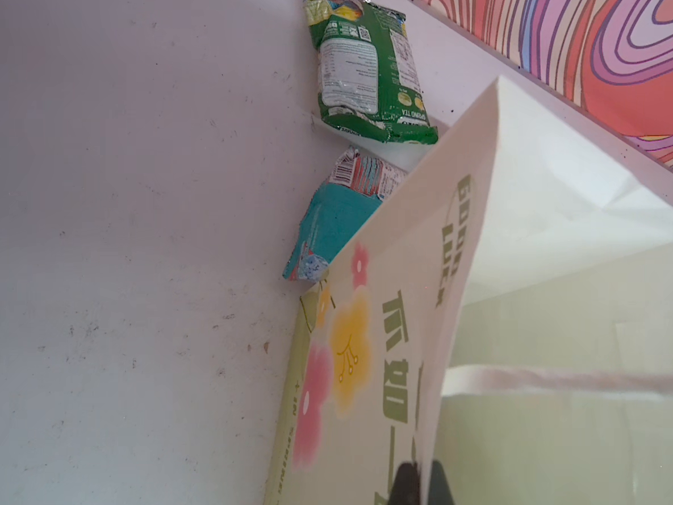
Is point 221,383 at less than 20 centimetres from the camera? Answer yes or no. no
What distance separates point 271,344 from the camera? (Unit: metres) 0.311 metres
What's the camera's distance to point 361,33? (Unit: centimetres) 37.1 centimetres
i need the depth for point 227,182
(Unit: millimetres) 335 millimetres
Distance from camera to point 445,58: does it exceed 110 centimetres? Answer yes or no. no
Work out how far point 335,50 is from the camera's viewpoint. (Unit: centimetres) 36.2 centimetres
